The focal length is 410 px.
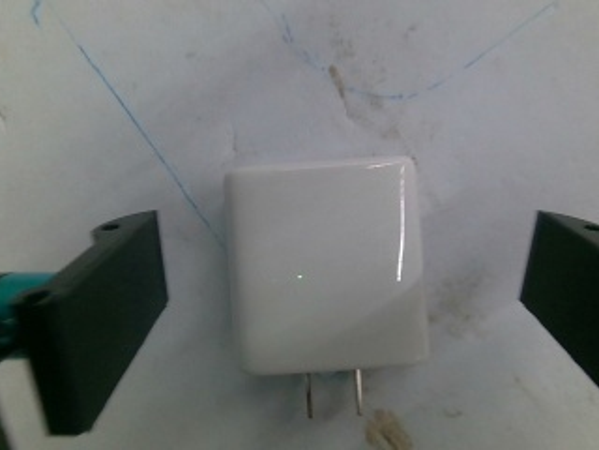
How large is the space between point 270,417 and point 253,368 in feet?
0.118

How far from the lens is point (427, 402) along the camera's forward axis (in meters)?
0.118

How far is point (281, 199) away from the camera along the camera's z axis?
0.094 meters

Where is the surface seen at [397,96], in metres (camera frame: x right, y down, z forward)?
(0.029, -0.038, 0.120)

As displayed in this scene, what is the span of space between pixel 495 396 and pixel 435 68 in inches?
3.87

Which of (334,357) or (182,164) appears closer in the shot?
(334,357)

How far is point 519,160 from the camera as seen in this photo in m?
0.118

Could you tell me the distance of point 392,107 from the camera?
0.395ft

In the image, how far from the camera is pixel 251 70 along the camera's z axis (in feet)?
0.403

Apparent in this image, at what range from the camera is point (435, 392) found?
0.118 meters

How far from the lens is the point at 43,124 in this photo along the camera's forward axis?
0.412 feet

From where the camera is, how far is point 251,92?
123 millimetres

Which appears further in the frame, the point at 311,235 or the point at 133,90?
the point at 133,90

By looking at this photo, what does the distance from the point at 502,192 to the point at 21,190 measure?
145 millimetres

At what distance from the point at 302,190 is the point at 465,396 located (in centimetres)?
7.9

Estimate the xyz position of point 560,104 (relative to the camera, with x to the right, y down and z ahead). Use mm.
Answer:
(78, -36, 118)

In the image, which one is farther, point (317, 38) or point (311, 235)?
point (317, 38)
